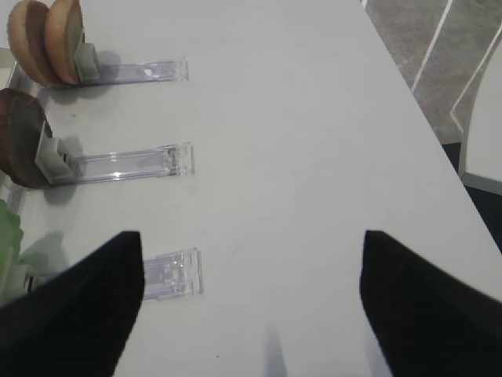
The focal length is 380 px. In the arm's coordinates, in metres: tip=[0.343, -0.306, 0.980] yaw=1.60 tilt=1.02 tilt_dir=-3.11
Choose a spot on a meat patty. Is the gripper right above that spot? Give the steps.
Meat patty: pixel (20, 146)
Going straight down, the gripper lands at: (251, 370)
Error right in the image ≈ -0.172 m
Error up in the image ≈ 0.139 m
Image right, in the arm's axes = (cos(yaw), sin(yaw)) = (cos(1.60), sin(1.60)) = (-0.029, 1.000)
Image up, in the arm's axes = (-sin(yaw), cos(yaw)) = (-1.000, -0.029)
Move = error right × image right + error up × image up = -0.172 × (-0.029, 1.000) + 0.139 × (-1.000, -0.029) = (-0.134, -0.176) m
Target = tip + move = (0.343, -0.306) + (-0.134, -0.176) = (0.209, -0.482) m
Length of the move = √((-0.134)² + (-0.176)²) = 0.221 m
Lined up (within 0.02 m)? 0.221 ≥ 0.02, so no
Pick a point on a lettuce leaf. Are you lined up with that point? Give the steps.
Lettuce leaf: pixel (7, 236)
Going straight down, the gripper lands at: (251, 370)
Error right in the image ≈ -0.161 m
Error up in the image ≈ 0.069 m
Image right, in the arm's axes = (cos(yaw), sin(yaw)) = (cos(1.60), sin(1.60)) = (-0.029, 1.000)
Image up, in the arm's axes = (-sin(yaw), cos(yaw)) = (-1.000, -0.029)
Move = error right × image right + error up × image up = -0.161 × (-0.029, 1.000) + 0.069 × (-1.000, -0.029) = (-0.064, -0.163) m
Target = tip + move = (0.343, -0.306) + (-0.064, -0.163) = (0.279, -0.469) m
Length of the move = √((-0.064)² + (-0.163)²) = 0.175 m
Lined up (within 0.02 m)? 0.175 ≥ 0.02, so no
